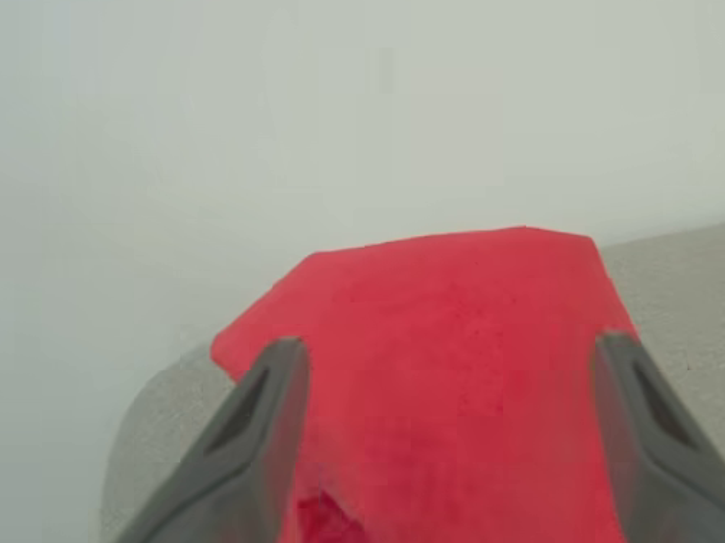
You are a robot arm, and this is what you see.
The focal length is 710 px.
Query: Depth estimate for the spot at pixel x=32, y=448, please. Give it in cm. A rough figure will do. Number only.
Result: 56
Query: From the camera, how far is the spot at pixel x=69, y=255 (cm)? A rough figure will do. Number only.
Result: 48
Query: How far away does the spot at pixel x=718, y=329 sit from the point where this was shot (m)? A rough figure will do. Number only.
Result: 0.39
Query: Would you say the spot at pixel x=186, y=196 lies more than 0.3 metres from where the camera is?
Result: yep
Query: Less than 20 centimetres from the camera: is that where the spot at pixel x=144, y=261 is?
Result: nope
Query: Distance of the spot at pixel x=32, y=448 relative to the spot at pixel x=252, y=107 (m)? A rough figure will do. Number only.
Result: 0.33
